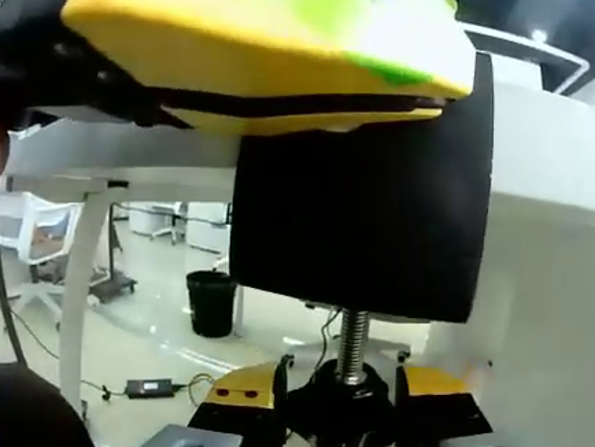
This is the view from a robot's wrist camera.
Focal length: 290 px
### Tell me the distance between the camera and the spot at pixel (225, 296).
1282 mm.

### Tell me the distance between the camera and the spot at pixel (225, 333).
1311 mm.

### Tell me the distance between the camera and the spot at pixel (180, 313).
1446 mm.

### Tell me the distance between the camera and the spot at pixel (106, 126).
77 mm.

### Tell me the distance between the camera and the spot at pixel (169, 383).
833 mm.

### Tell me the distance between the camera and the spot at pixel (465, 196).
42 mm.

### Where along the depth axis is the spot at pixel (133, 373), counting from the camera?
864 mm.

